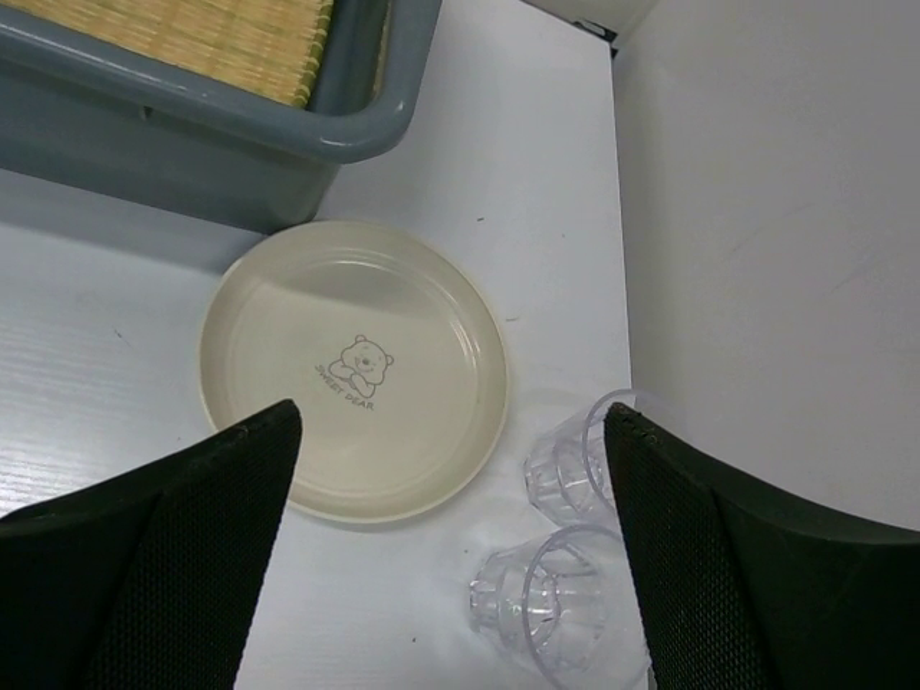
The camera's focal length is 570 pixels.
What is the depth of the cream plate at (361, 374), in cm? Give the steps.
True span ≈ 19.9 cm
Opposite edges: (243, 258), (470, 478)
Span in pixels = √((470 - 243)² + (478 - 258)²) = 316 px
Distance = focal length · true span / span in pixels = 570 · 19.9 / 316 = 35.9 cm
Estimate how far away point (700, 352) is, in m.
0.44
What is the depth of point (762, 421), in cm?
37.6
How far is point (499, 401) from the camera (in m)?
0.39
